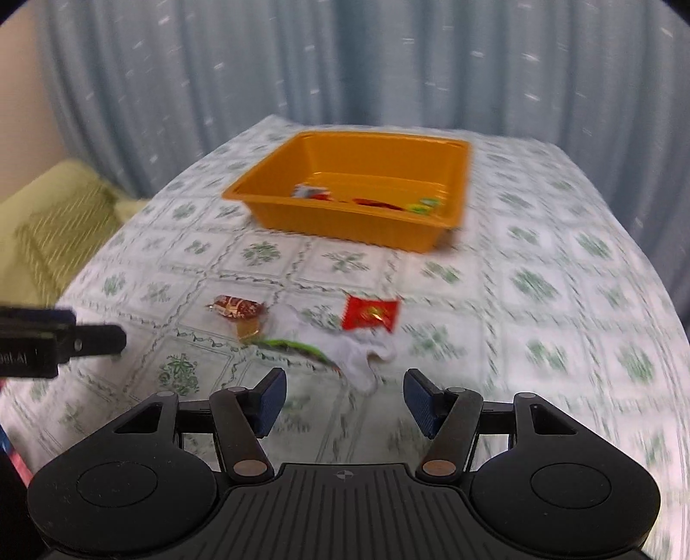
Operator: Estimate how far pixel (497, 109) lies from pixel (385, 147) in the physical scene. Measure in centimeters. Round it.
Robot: 46 cm
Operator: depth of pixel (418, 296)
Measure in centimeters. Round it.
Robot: 29 cm
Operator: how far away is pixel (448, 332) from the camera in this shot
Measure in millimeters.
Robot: 260 mm
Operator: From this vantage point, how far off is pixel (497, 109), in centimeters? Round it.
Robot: 64 cm
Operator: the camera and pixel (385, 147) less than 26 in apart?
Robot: yes
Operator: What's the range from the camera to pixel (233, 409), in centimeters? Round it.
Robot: 8 cm
